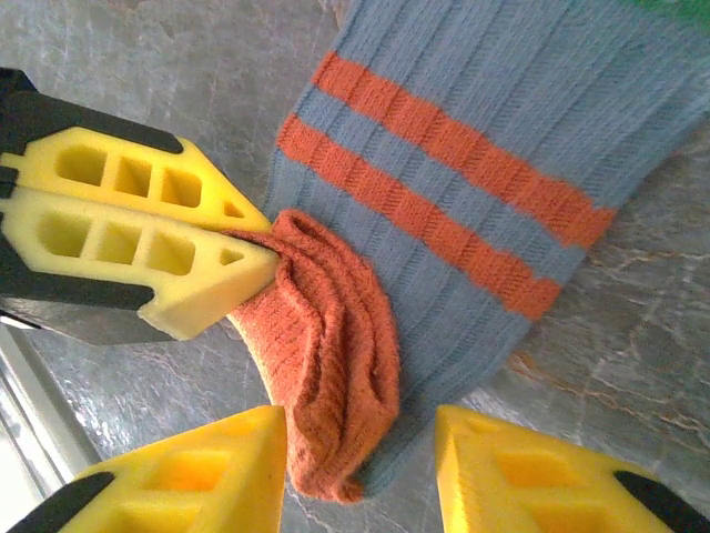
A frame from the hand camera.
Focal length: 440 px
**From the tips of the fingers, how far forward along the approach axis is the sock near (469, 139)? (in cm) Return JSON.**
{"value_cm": 4.0}

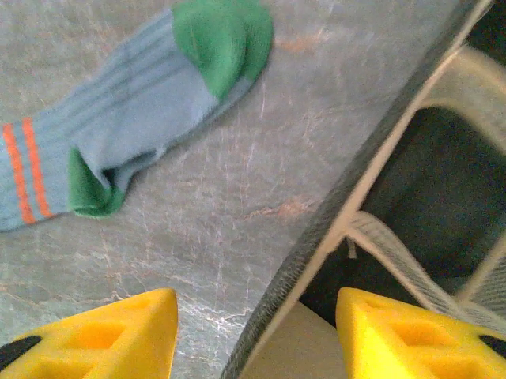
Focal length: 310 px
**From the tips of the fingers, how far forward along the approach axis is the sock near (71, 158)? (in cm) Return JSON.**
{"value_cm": 14.1}

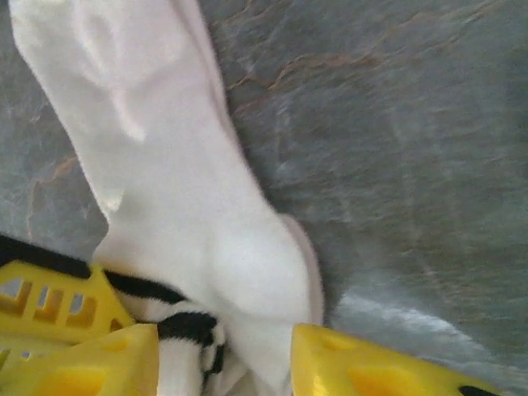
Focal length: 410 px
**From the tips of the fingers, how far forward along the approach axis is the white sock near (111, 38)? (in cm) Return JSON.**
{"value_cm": 8.6}

